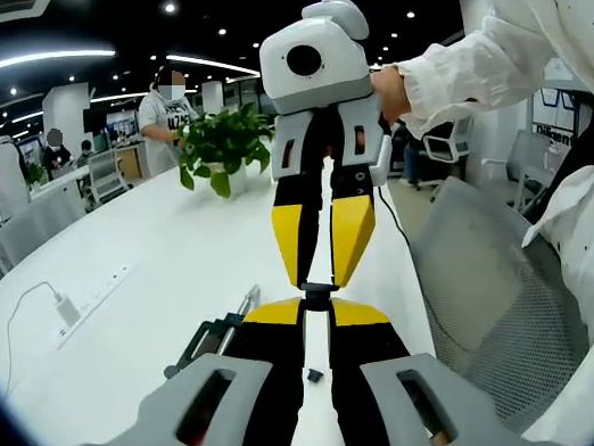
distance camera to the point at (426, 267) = 37 cm
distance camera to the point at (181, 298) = 38 cm
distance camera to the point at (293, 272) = 13 cm
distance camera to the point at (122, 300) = 36 cm
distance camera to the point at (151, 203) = 82 cm
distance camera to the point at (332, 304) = 11 cm
